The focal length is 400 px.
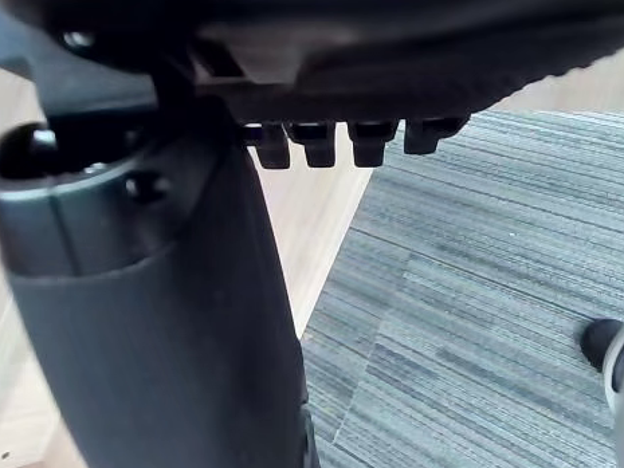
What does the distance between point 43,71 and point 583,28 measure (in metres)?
0.066

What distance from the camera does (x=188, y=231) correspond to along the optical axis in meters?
0.053

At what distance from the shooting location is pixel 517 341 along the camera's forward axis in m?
0.542

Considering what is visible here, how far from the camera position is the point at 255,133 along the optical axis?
3.82 inches

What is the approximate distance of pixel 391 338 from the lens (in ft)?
2.008

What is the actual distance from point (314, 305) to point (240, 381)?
0.616m

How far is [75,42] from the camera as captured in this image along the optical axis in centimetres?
4.7

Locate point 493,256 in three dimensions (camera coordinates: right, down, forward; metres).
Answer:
(0.261, 0.033, 0.574)

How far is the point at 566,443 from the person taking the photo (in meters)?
0.500

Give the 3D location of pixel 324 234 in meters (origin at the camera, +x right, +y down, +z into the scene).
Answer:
(0.020, 0.001, 0.648)

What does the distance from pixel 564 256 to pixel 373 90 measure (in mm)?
582

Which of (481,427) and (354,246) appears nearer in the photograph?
(481,427)

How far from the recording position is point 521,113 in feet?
1.924

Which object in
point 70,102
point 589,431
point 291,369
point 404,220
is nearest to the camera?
point 70,102

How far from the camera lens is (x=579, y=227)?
21.12 inches

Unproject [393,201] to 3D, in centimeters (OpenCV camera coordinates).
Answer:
(13.4, -5.2, 65.0)

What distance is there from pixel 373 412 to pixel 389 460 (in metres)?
0.065

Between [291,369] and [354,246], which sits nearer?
[291,369]

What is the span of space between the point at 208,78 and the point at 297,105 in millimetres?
18

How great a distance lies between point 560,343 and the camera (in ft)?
1.712

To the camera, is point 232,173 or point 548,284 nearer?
point 232,173

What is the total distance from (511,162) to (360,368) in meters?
0.385

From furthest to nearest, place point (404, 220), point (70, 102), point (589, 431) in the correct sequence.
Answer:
point (404, 220) > point (589, 431) > point (70, 102)
